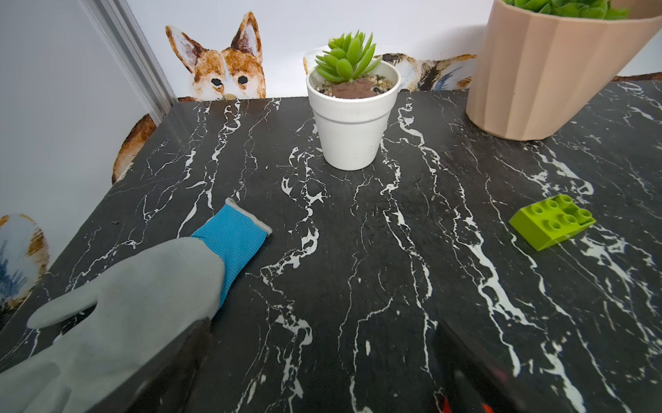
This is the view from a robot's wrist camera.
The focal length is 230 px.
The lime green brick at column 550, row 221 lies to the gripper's right.
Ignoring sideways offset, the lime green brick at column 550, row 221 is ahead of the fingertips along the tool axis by 0.102 m.
